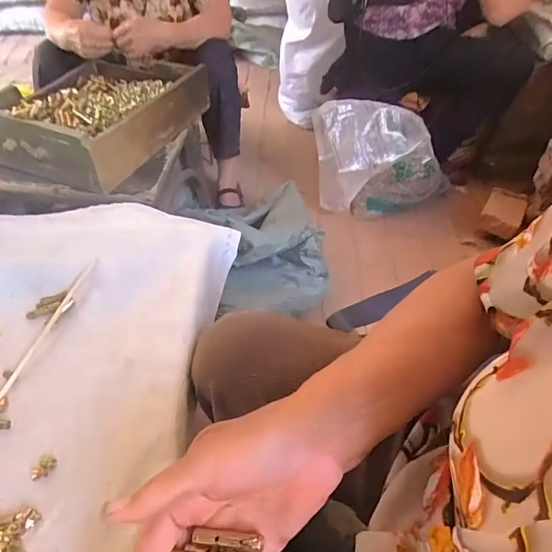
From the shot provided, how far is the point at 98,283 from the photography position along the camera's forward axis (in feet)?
1.521

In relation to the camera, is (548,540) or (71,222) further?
(71,222)

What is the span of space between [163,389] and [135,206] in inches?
12.86

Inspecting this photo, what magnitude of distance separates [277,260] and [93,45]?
69.1cm

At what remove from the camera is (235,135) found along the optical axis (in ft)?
4.406

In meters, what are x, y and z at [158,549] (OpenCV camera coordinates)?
(-0.068, 0.158, 0.222)

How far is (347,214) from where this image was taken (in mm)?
1502

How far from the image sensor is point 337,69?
1721 mm

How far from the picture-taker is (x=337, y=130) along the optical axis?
1325 millimetres

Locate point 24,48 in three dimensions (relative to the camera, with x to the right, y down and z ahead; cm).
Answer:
(-127.9, -114.0, 221.6)

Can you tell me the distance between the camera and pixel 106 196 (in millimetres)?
849

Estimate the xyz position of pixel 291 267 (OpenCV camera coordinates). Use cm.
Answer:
(4.0, -1.8, 115.2)

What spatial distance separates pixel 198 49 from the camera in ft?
4.067

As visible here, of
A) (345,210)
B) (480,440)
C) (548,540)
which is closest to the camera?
(548,540)

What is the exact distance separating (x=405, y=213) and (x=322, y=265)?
0.517 m

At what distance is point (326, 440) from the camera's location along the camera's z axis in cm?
23.4

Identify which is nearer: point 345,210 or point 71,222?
point 71,222

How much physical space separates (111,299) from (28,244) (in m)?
0.169

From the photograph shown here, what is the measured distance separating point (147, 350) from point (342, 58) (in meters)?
1.583

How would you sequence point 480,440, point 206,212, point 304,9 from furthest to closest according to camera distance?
point 304,9, point 206,212, point 480,440

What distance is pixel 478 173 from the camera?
161.1 cm

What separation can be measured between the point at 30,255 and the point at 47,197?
1.468 ft
